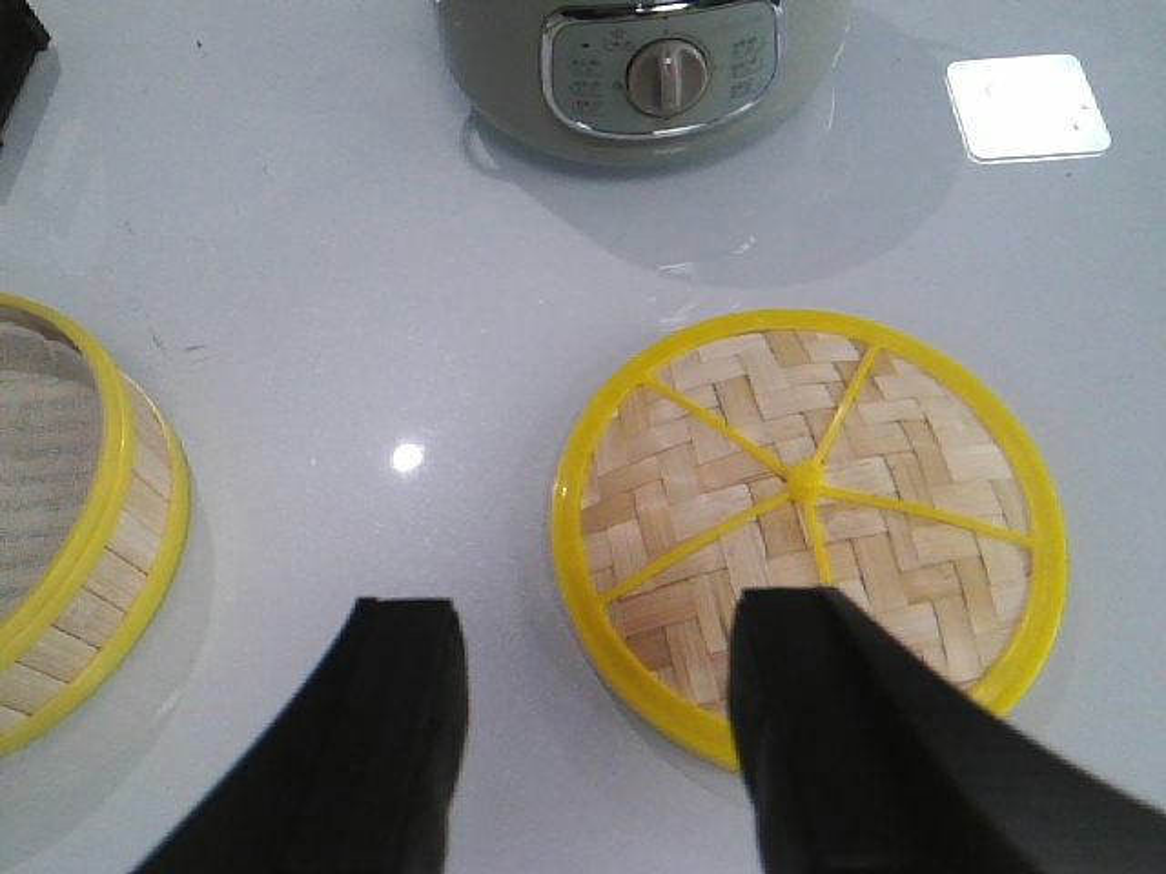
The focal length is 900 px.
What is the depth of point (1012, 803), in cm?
6.9
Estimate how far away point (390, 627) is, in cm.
10.3
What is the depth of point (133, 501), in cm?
39.1
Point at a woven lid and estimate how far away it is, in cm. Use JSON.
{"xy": [775, 447], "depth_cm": 39.2}
